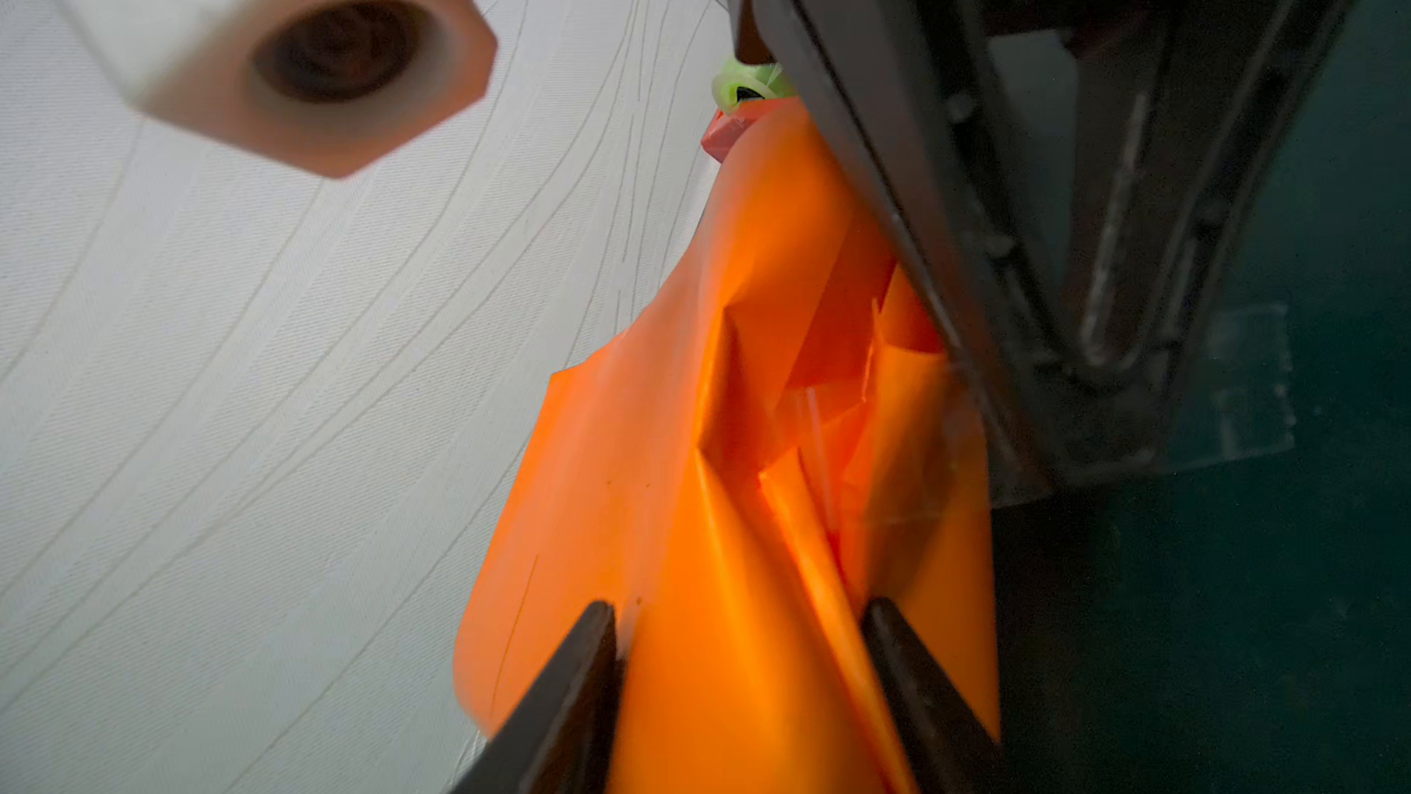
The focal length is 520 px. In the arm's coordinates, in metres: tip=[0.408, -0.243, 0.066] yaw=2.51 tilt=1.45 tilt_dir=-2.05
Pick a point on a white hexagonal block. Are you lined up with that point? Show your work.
White hexagonal block: pixel (274, 24)
Going straight down, the gripper lands at: (741, 639)
Gap right in the image ~ 0.049 m (as if seen from straight overhead; perspective puts the point's pixel left of the landing spot)
Gap up in the image ~ 0.009 m
Image right, in the arm's axes = (cos(yaw), sin(yaw)) = (cos(2.51), sin(2.51)) = (-0.807, 0.590)
Image up, in the arm's axes = (-sin(yaw), cos(yaw)) = (-0.590, -0.807)
Move = gap right * image right + gap up * image up = 0.049 * (-0.807, 0.590) + 0.009 * (-0.590, -0.807) = (-0.045, 0.022) m
Goal = tip + move = (0.408, -0.243) + (-0.045, 0.022) = (0.363, -0.221) m
Length of the move = sqrt((-0.045)**2 + 0.022**2) = 0.050 m
Lined up (within 0.02 m)? 0.050 >= 0.02, so no
